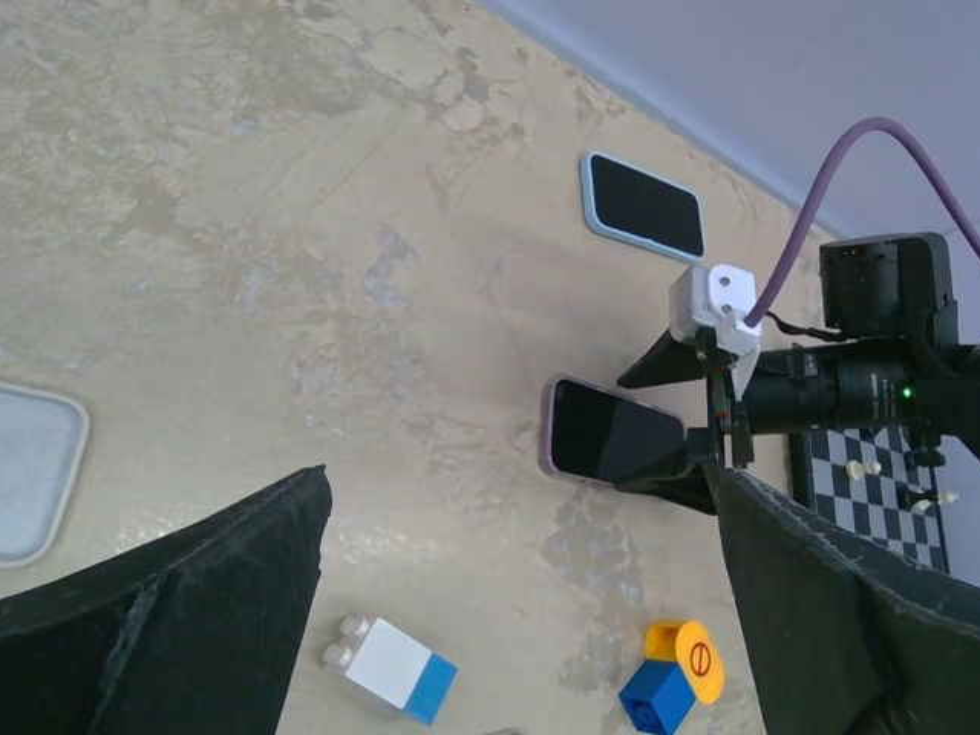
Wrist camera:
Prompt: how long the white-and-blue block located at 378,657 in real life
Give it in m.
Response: 0.064 metres.

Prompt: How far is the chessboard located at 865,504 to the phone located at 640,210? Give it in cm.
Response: My estimate is 40.7 centimetres.

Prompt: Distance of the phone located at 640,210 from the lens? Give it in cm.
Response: Estimated at 60.3 centimetres.

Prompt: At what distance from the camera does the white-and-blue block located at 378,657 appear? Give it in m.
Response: 0.336 metres.

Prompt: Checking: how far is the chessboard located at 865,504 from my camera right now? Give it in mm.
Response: About 715 millimetres from the camera.

